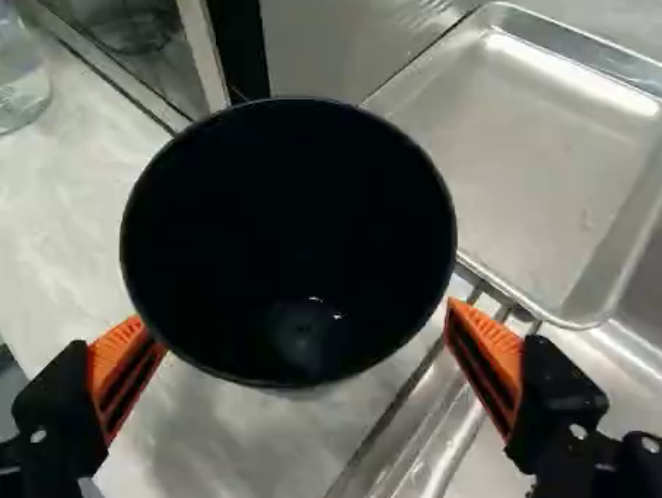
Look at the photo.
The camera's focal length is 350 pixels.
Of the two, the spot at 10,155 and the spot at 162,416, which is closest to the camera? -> the spot at 162,416
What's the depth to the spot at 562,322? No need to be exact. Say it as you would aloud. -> two hundred twenty-three millimetres
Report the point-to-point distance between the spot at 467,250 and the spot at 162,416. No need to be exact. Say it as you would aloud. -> two hundred thirty-nine millimetres
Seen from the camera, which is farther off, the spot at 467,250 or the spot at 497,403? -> the spot at 467,250
